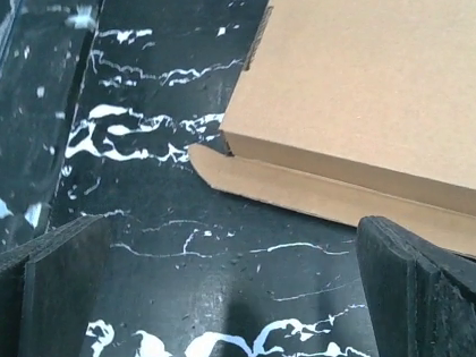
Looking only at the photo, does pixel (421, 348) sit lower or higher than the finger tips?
Lower
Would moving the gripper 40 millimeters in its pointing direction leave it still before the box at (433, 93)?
Yes
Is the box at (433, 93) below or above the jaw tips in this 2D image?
Above
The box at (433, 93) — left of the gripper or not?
No
